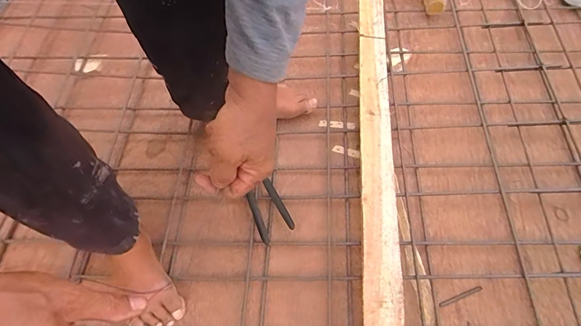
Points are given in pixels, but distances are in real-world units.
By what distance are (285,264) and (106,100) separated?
1.948 ft

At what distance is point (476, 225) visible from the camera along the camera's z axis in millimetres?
633

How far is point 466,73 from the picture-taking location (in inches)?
31.63

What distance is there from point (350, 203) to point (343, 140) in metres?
0.15

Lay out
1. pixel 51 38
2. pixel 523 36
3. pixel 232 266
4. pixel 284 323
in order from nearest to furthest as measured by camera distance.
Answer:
pixel 284 323
pixel 232 266
pixel 523 36
pixel 51 38

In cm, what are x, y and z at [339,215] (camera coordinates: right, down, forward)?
(9.1, 9.7, 65.9)

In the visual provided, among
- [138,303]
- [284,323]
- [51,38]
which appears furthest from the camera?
[51,38]

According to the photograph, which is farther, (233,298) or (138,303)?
(233,298)

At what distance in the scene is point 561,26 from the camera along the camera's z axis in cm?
86.1

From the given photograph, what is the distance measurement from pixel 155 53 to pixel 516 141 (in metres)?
0.69

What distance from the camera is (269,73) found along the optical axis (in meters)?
0.32

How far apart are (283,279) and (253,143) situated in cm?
34.5

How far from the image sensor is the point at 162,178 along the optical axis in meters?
0.75

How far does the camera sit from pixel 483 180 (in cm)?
66.7

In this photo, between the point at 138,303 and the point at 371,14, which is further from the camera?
the point at 371,14

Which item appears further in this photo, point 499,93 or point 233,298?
point 499,93

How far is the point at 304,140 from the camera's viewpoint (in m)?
0.76

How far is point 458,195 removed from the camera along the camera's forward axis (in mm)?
662

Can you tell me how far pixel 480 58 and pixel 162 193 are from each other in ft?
2.48

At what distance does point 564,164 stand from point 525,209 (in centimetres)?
14.5

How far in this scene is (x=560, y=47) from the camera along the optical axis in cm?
80.7

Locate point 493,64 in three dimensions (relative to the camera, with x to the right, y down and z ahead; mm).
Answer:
(464, -225, 808)

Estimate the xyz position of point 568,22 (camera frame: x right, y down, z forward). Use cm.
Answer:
(70.4, -35.7, 88.7)
